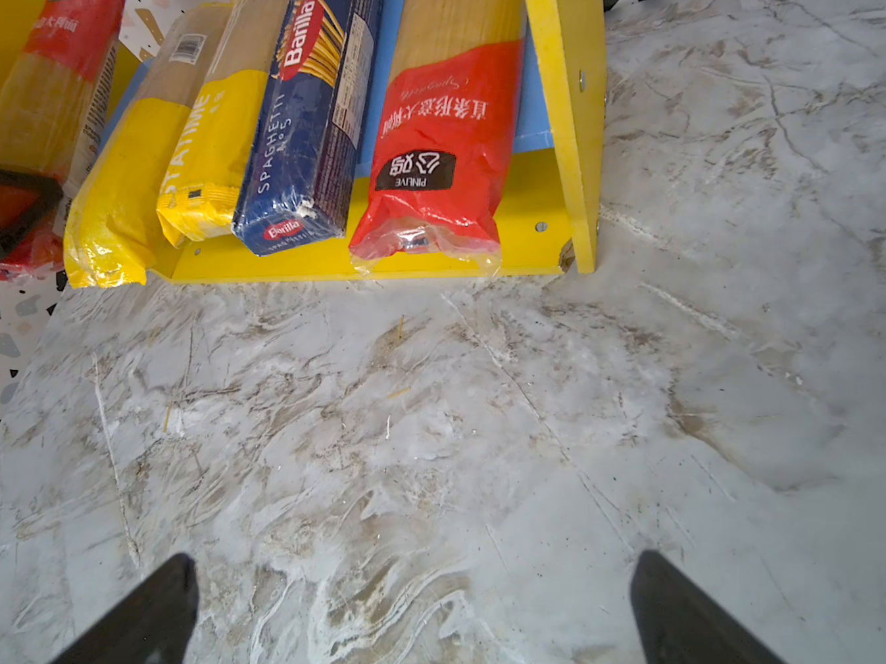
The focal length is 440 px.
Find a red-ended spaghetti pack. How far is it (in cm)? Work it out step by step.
Location: (448, 117)
Endpoints: (387, 94), (515, 110)
Apparent size = √((515 − 387)² + (110 − 94)²) = 129 px
Real size ≈ 7.1 cm
Depth = focal length × real size / apparent size = 440 × 7.1 / 129 = 24.2 cm
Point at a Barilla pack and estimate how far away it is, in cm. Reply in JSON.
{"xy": [300, 174], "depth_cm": 24.2}
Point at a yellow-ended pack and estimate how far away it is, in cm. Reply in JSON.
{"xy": [203, 177], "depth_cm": 29.3}
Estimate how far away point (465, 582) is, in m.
0.297
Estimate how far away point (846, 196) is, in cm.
29.2
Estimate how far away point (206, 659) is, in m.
0.354
